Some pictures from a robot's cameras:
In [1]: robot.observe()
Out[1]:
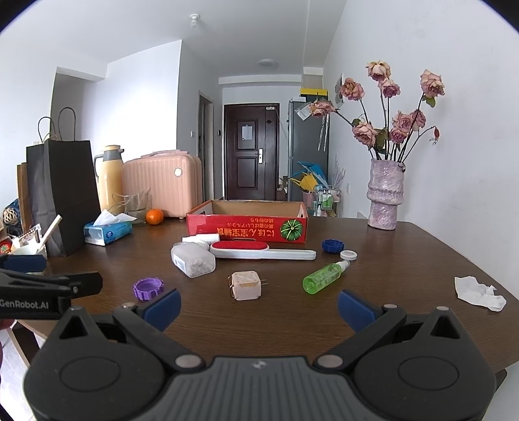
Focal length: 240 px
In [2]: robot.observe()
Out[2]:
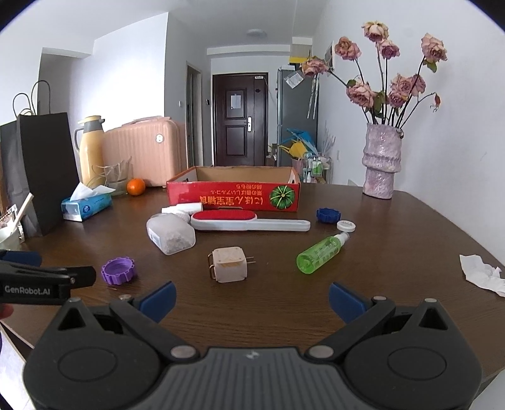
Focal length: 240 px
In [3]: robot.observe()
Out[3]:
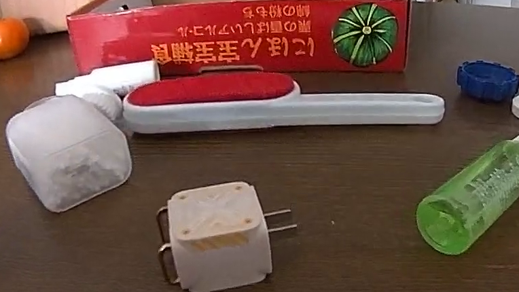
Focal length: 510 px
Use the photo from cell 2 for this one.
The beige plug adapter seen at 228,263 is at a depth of 300 mm.
